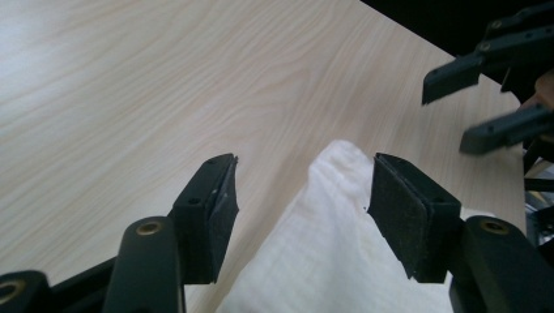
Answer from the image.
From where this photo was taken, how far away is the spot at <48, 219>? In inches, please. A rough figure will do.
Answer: Roughly 6in
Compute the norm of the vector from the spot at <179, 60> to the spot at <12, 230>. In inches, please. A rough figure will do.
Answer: Roughly 6in
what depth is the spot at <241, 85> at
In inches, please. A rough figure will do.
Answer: Roughly 9in
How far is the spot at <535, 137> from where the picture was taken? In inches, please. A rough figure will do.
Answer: Roughly 6in
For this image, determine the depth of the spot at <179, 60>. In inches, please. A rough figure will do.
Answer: Roughly 9in
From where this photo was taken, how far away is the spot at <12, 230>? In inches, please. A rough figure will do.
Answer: Roughly 6in
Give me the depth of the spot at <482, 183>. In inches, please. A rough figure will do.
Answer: Roughly 10in
